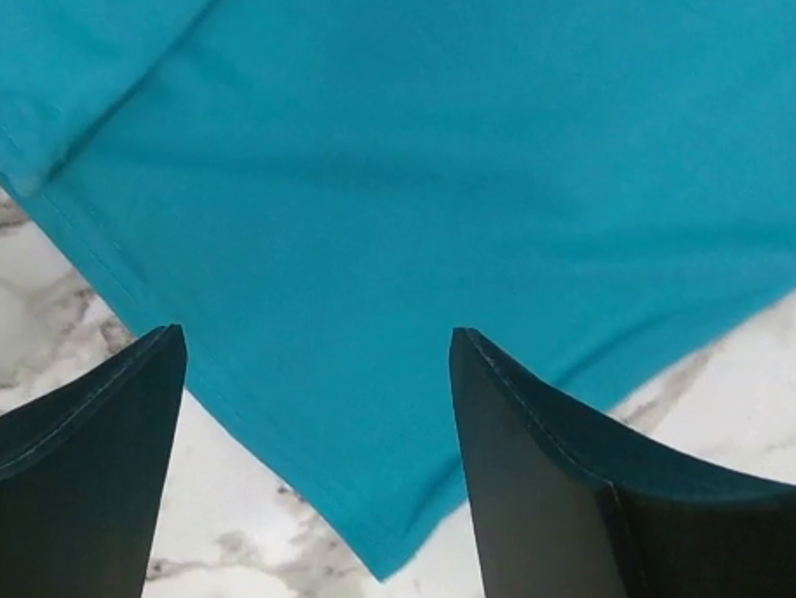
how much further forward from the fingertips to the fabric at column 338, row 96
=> 0.099m
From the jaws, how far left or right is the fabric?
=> right: 0.004m
